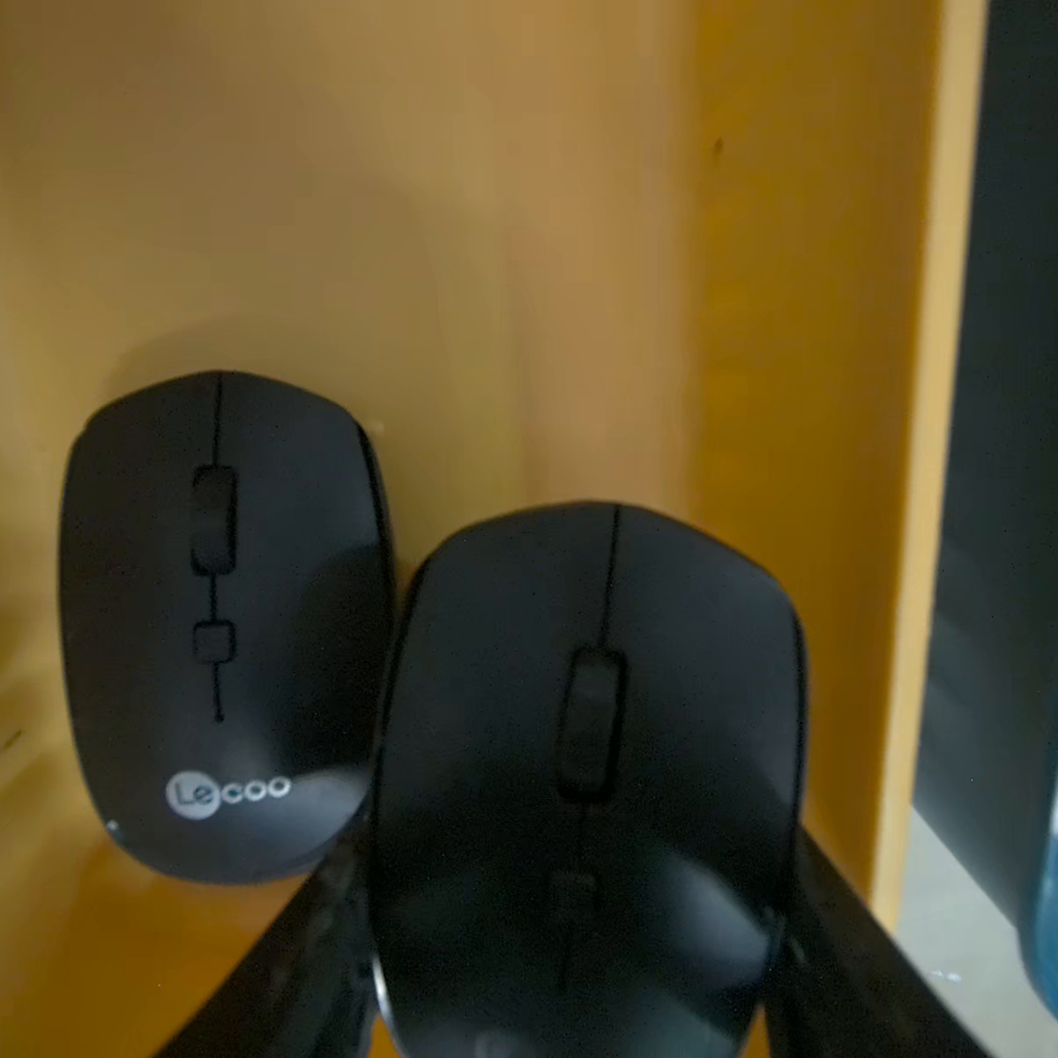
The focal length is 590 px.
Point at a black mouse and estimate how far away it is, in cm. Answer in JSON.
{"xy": [227, 548], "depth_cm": 10.1}
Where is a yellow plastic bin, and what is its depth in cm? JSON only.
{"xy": [591, 233], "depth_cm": 11.9}
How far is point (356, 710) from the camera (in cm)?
10.9
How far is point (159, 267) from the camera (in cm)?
10.6
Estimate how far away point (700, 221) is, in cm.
11.7
